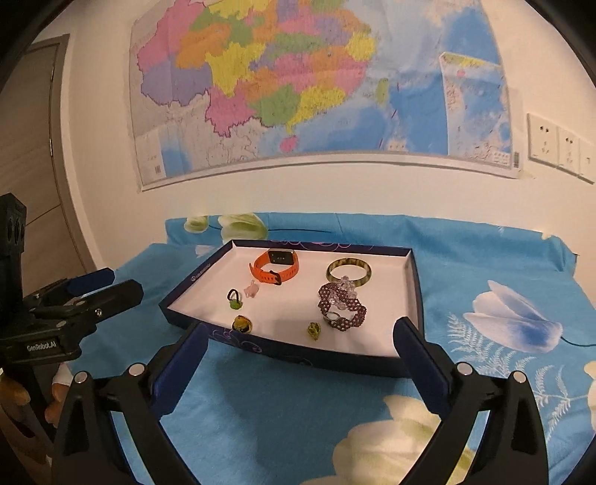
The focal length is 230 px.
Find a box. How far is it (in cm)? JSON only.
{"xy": [280, 313], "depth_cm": 26.1}
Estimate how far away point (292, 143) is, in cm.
37.0
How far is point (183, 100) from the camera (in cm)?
38.1
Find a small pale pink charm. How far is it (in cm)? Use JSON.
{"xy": [251, 290], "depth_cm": 29.5}
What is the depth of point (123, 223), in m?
0.689
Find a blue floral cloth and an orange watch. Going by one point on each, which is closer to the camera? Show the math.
Blue floral cloth: at (270, 438), depth ≈ 13.5 cm
Orange watch: at (274, 256), depth ≈ 35.1 cm
Comparison: 13.5 < 35.1
Answer: blue floral cloth
